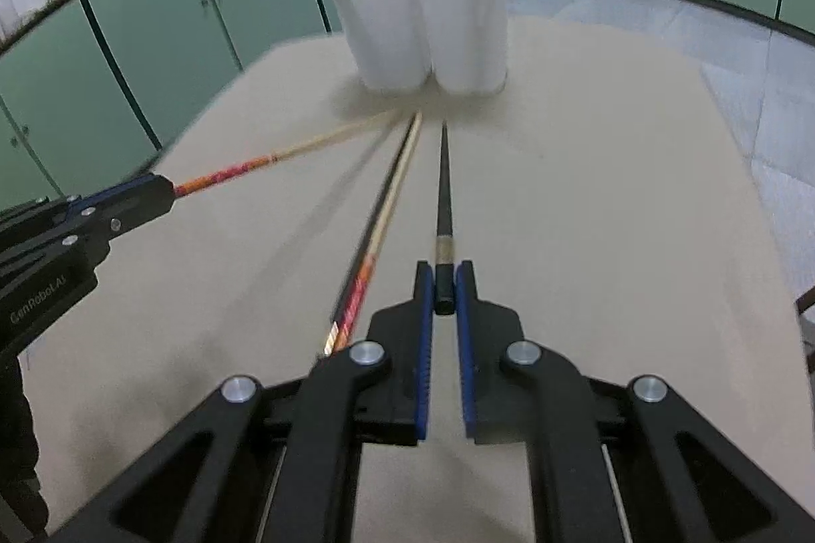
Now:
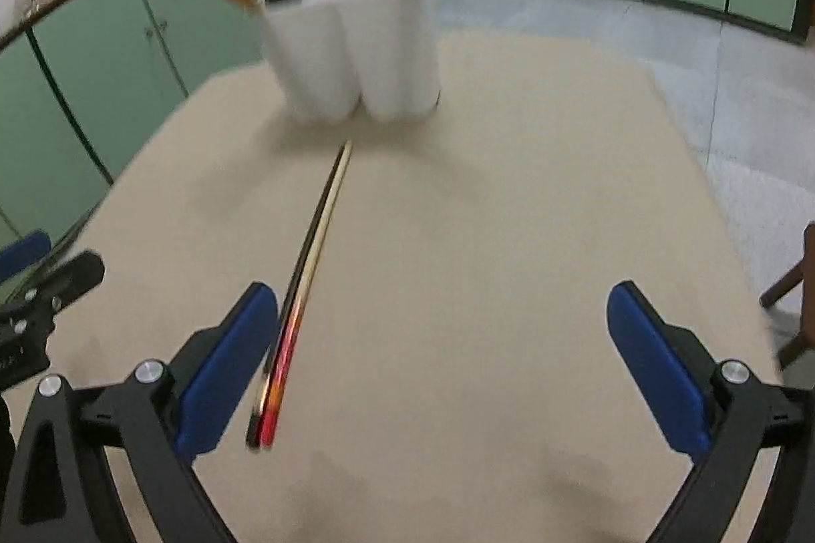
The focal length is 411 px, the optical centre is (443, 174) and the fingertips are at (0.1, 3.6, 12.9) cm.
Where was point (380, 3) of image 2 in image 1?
out of view
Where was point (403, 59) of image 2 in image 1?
[477, 37]
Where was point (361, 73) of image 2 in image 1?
[434, 48]
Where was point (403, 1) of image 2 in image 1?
out of view
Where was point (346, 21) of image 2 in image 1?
out of view
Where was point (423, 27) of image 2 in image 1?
[497, 9]
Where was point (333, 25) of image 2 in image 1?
[409, 1]
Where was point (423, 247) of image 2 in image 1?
[491, 214]
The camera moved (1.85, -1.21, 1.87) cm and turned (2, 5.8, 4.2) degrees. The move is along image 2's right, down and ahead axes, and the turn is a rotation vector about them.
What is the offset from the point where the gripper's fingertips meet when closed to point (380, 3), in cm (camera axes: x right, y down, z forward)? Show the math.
Match in image 1: out of view, so can't triangulate
Estimated depth ≈ 27.4 cm
Right of the camera ≈ -4.5 cm
Down from the camera ≈ -12.3 cm
From the fingertips = (right, down, depth) - fingertips = (-4.5, -12.3, 27.4) - (0.1, 3.6, 12.9) = (-4.6, -15.9, 14.5) cm
Between the fingers? no
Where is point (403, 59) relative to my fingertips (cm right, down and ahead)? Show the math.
Match in image 1: (477, 37)
Lens distortion: too large to triangulate
Estimated depth ≈ 31.5 cm
Right of the camera ≈ -3.1 cm
Down from the camera ≈ -9.1 cm
From the fingertips = (right, down, depth) - fingertips = (-3.1, -9.1, 31.5) - (0.1, 3.6, 12.9) = (-3.2, -12.7, 18.6) cm
Between the fingers? no
